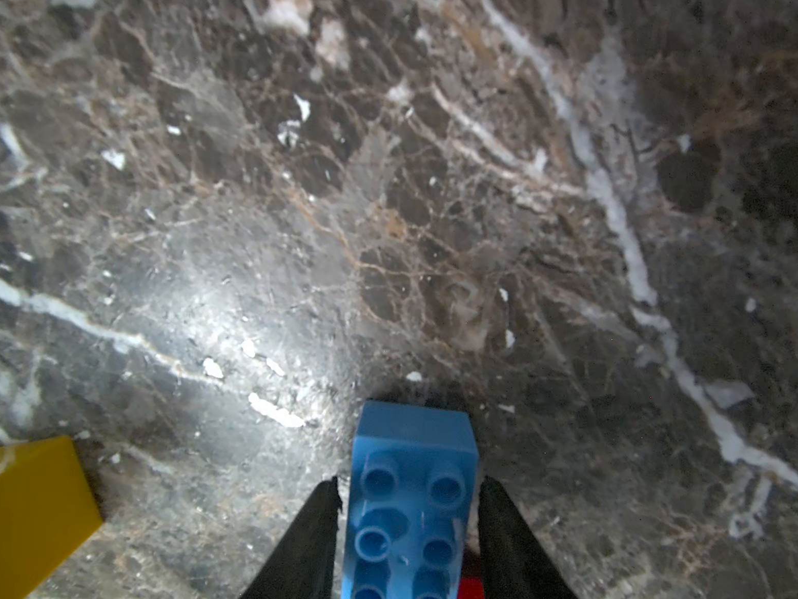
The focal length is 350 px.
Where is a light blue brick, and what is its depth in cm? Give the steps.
Pixel: (415, 454)
Edge pixels: (349, 499), (469, 509)
Apparent size = √((469 − 349)² + (509 − 499)²) = 120 px
Real size ≈ 3.0 cm
Distance from the camera = focal length × real size / apparent size = 350 × 3.0 / 120 = 8.8 cm
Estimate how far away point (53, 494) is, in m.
0.103
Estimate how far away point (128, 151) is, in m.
0.094
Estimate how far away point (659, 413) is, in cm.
10.2
